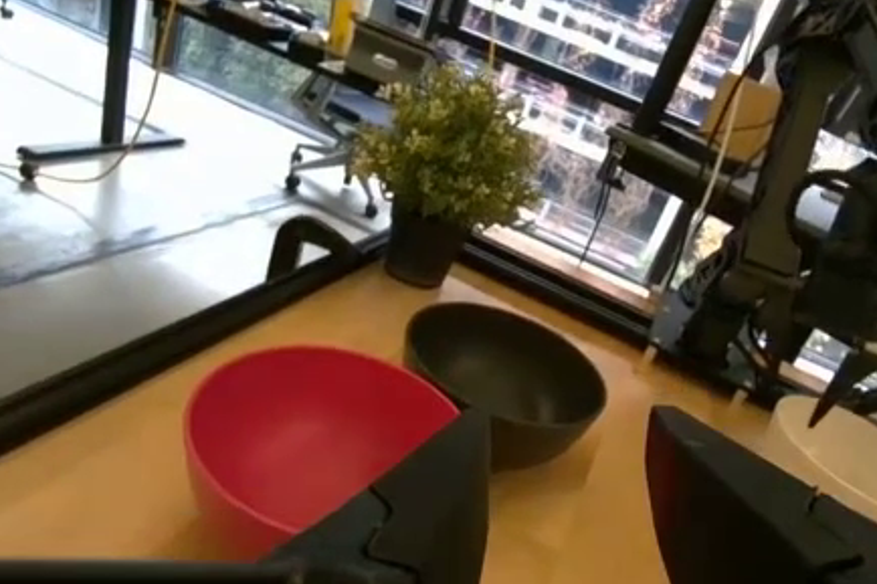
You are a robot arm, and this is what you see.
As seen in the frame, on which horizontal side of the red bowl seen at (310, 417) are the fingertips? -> right
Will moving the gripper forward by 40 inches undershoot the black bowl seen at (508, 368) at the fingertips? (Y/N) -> N
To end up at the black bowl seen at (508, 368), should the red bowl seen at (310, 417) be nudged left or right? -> right
